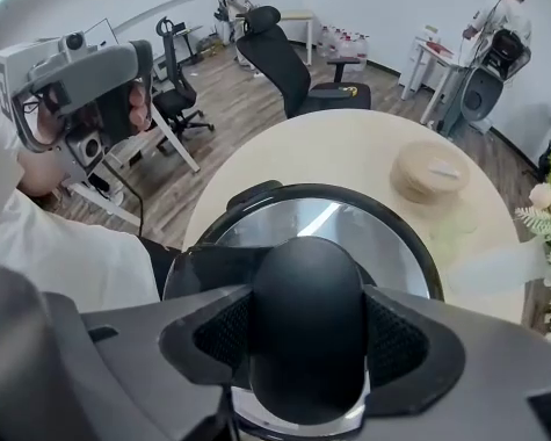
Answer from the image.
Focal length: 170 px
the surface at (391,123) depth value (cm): 47.2
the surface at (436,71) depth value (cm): 121.2
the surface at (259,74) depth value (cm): 210.3
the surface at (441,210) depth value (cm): 33.2
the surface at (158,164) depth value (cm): 169.3
